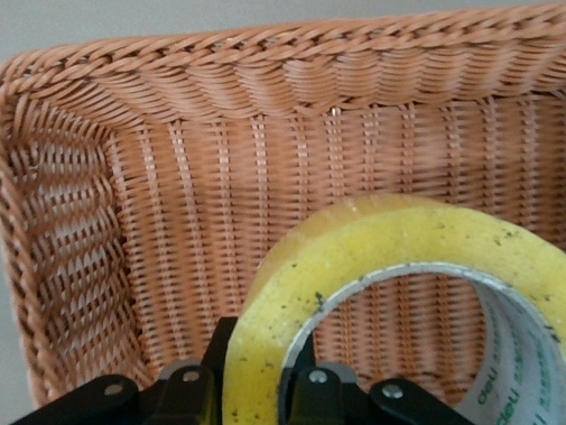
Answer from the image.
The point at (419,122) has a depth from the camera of 0.24 metres.
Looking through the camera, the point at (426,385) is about 0.28 metres away.
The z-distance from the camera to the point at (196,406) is 0.10 metres.
